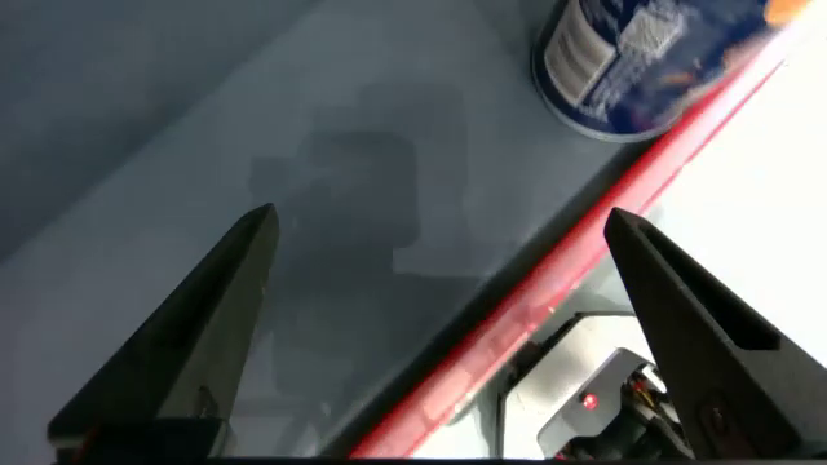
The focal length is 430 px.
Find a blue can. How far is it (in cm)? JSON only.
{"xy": [629, 56], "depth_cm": 13.2}
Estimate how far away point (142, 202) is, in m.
0.175
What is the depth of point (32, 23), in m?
0.195
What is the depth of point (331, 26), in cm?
18.9
